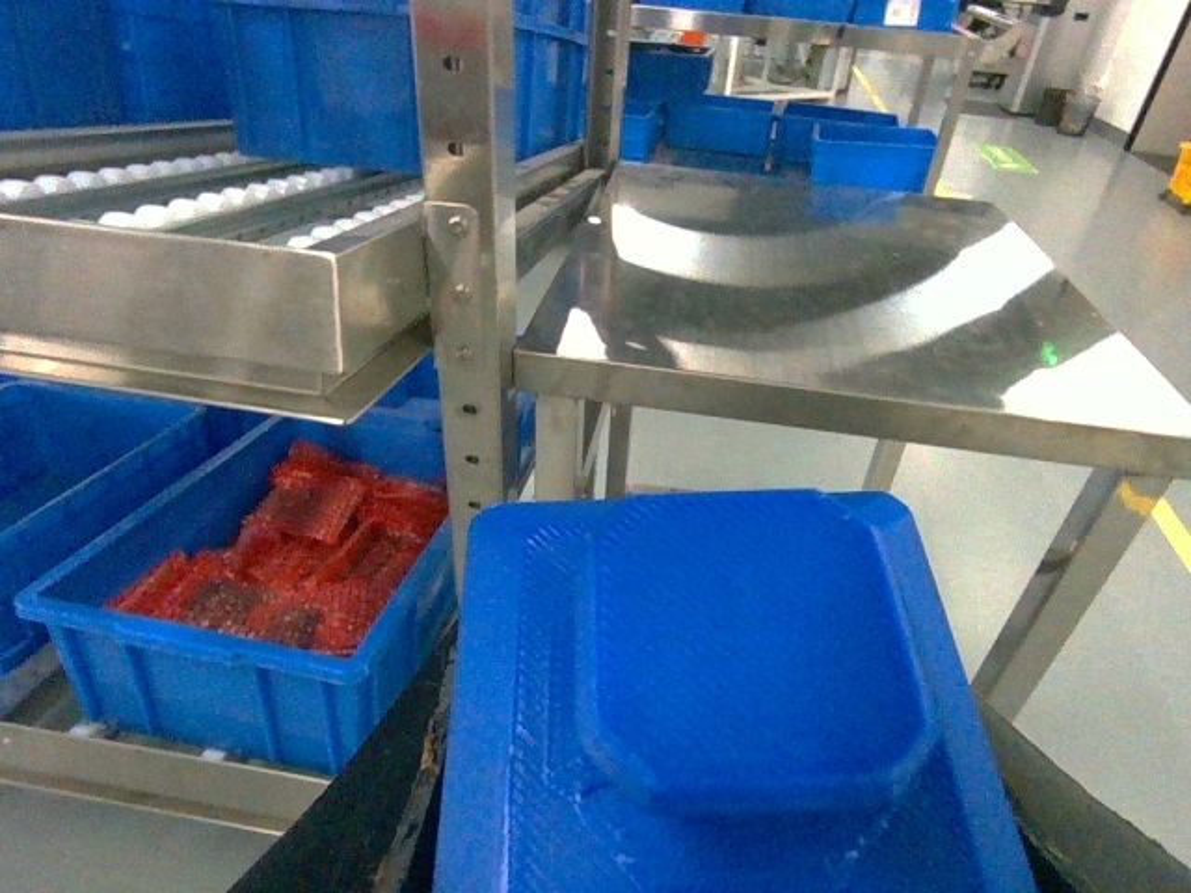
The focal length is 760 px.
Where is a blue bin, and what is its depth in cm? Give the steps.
Position in the image: (713, 696)
Edge pixels: (454, 692), (968, 692)
Apparent size = 968 - 454 = 514 px
Actual size ≈ 4.5 cm
Distance from the camera = focal length · actual size / apparent size = 760 · 4.5 / 514 = 6.7 cm
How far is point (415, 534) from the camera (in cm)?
100.7
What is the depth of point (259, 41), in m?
0.811
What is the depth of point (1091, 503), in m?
0.623
